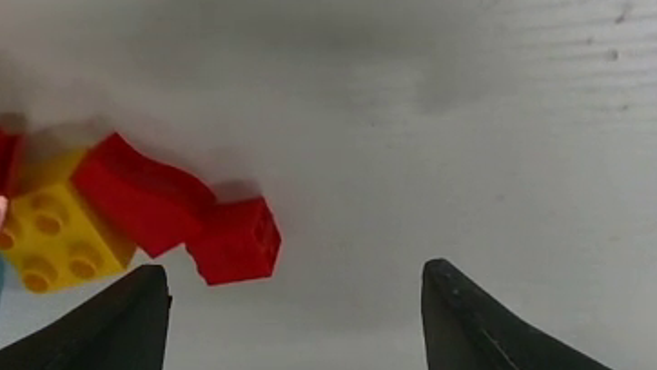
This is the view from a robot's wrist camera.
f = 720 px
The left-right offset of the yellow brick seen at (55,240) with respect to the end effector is 0.065 m to the left.
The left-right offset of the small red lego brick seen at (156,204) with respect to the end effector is 0.037 m to the left.
